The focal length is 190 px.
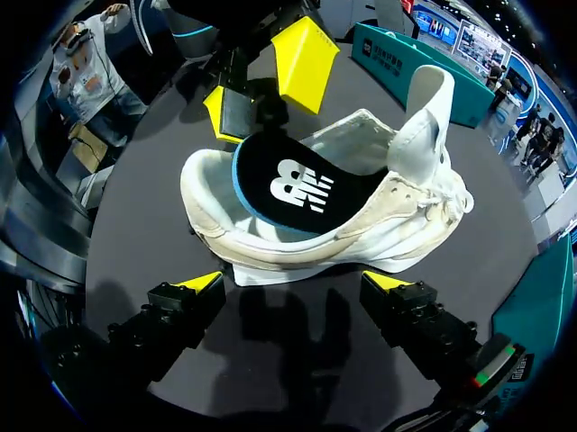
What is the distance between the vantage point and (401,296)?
6.5cm

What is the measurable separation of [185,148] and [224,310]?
24.0cm

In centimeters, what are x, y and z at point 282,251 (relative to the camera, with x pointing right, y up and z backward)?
(-0.5, -2.4, -10.3)

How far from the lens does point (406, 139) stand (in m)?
0.07

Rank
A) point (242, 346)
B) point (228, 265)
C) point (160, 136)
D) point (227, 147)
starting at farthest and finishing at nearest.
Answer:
1. point (160, 136)
2. point (227, 147)
3. point (228, 265)
4. point (242, 346)

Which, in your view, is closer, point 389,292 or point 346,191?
point 389,292

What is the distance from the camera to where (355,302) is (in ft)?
0.53

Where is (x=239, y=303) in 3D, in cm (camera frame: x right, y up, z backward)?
(-5.1, -9.2, -16.0)

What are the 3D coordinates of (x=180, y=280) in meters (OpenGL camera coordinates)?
(-0.119, -0.078, -0.168)

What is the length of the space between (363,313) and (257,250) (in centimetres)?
12.9

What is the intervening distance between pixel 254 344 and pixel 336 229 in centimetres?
13.6

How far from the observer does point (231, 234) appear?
0.10 m

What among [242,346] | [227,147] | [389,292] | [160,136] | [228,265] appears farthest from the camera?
[160,136]

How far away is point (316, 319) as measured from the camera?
0.505 feet

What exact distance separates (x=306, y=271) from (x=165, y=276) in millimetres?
155

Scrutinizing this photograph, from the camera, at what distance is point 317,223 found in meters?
0.12

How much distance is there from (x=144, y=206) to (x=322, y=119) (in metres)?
0.30

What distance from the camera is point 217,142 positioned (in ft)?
0.86

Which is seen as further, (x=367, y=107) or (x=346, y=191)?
(x=367, y=107)

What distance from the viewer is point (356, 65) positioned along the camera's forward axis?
1.439 ft

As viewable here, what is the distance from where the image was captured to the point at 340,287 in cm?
16.8

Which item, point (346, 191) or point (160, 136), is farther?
point (160, 136)

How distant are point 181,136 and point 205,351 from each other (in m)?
0.32
